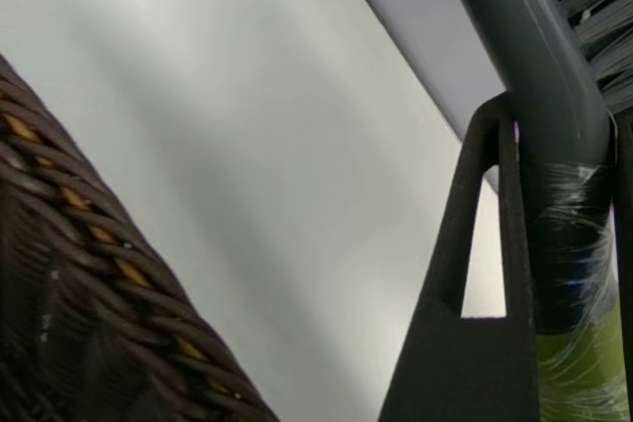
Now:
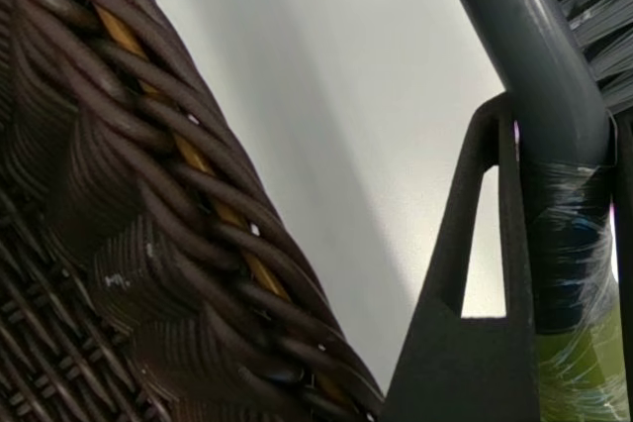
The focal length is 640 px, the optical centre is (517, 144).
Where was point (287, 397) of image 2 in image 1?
[155, 358]
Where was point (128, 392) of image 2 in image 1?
out of view
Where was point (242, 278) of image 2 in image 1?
[117, 278]
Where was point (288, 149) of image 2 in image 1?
[207, 238]
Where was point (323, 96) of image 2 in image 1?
[234, 191]
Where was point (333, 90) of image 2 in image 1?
[242, 186]
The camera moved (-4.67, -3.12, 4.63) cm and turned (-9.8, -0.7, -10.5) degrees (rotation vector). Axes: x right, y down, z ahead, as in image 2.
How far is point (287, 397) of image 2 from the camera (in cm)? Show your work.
In image 1: (155, 358)
Lens distortion: small
Without the rotation = (155, 358) rotated by (9.8, 0.7, 10.5) degrees = (155, 176)
Parallax in y = 176 - 397 = -221 px
Pixels from centre = 176 - 144 = 32 px
Depth = (focal length × move down - pixels from centre × move ahead) / parallax = (640 × (-3.12) - 32 × 4.63) / (-221) = (-1996.8 - 148.16) / (-221) = -2144.96 / (-221) = 9.7 cm
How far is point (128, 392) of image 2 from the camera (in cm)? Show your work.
In image 1: out of view, so can't triangulate
Estimated depth ≈ 16.3 cm
